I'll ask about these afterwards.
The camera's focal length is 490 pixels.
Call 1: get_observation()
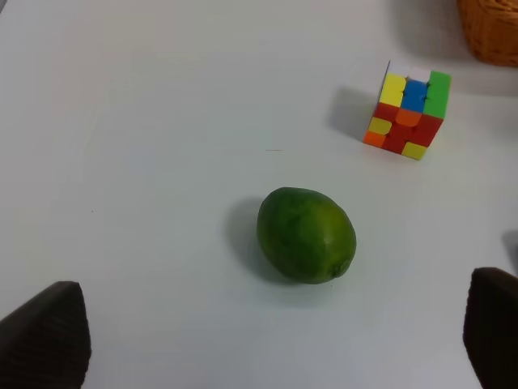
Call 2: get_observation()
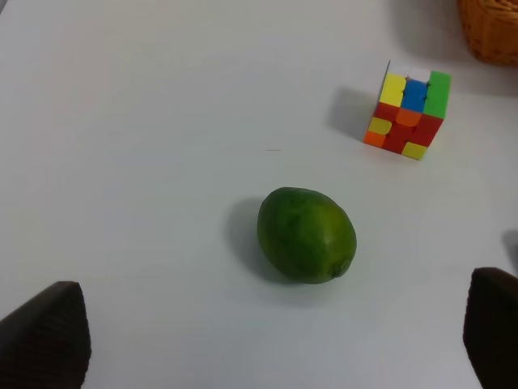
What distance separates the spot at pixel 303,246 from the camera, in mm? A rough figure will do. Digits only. 243
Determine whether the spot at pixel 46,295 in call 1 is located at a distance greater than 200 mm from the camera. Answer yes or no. No.
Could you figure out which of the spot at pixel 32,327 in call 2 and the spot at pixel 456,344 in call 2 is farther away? spot at pixel 456,344 in call 2
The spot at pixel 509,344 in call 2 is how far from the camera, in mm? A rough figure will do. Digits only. 97
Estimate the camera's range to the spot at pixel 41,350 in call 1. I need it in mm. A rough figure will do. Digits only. 99
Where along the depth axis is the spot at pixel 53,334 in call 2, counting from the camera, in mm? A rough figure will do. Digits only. 104
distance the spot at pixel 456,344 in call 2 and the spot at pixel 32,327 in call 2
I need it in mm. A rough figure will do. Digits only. 223
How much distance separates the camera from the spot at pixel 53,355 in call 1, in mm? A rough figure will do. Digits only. 104
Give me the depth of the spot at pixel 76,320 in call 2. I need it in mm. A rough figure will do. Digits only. 114
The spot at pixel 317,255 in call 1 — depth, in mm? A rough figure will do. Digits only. 230
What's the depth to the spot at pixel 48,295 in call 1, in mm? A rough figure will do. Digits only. 109
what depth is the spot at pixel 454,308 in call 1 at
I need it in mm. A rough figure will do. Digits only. 258
